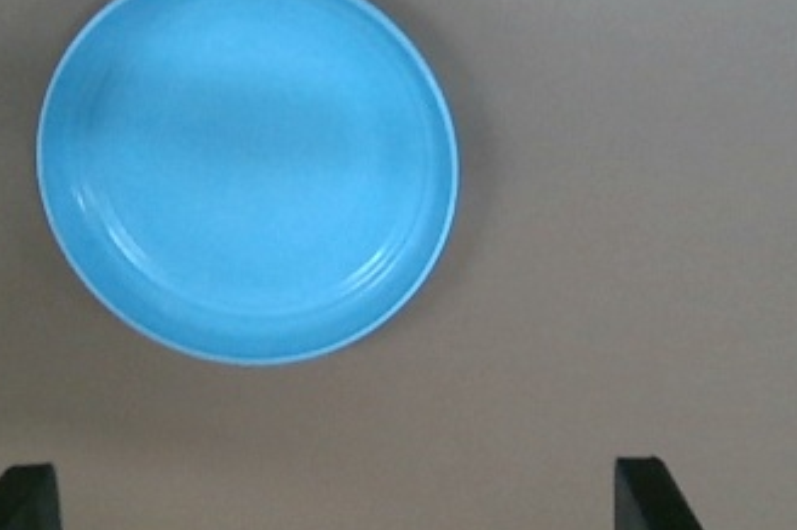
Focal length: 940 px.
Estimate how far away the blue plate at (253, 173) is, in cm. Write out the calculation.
Actual span ≈ 19.6 cm
Edges: (40, 162), (458, 162)
Span in pixels = 458 − 40 = 418 px
Depth = focal length × actual span ÷ span in pixels = 940 × 19.6 ÷ 418 = 44.1 cm
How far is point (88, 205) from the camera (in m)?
0.458
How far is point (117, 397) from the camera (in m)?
0.499
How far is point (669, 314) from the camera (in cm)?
48.0
